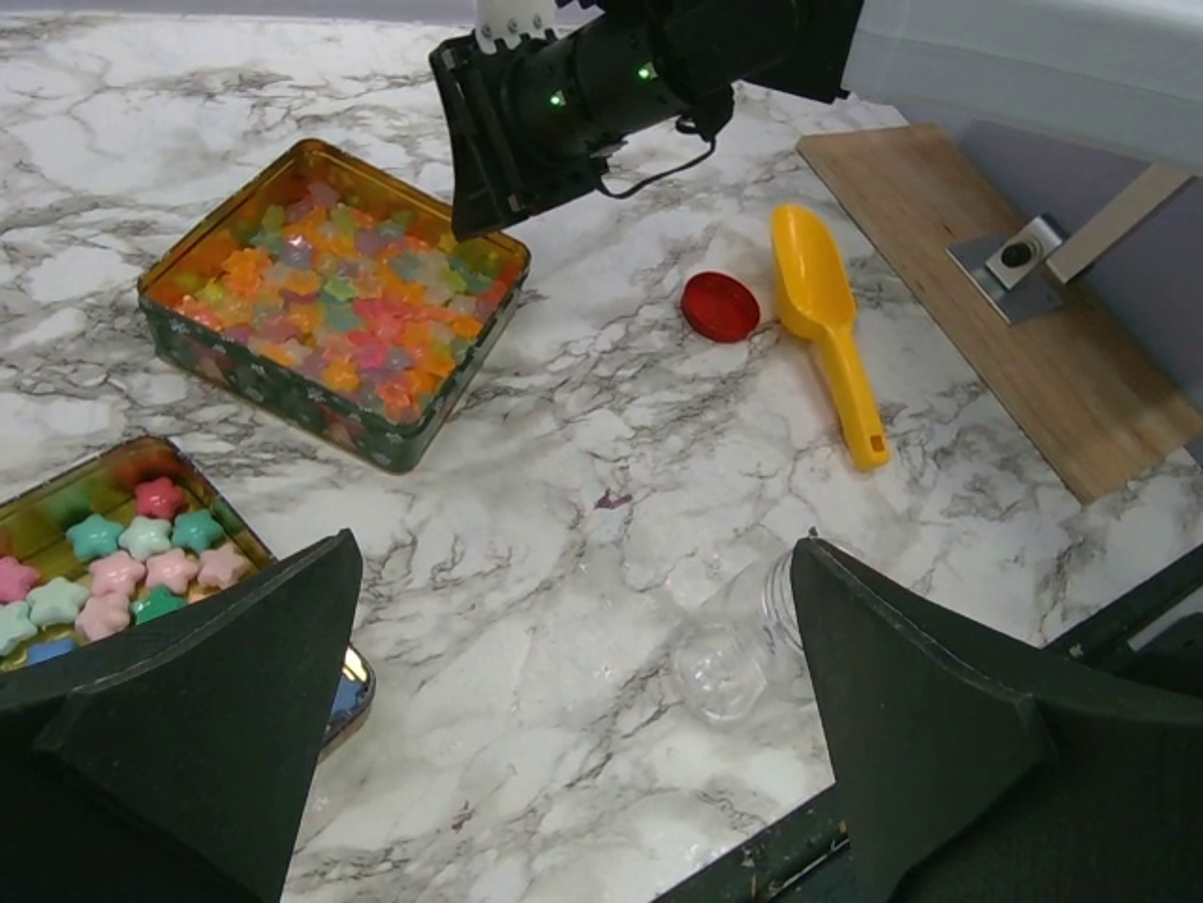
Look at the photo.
I'm about to grab the red cap. How wide is it, in m? No need to be exact. 0.06
Report the point-to-point distance between the red cap at (x=720, y=309) and the yellow scoop at (x=816, y=305). (in m) No need to be exact. 0.07
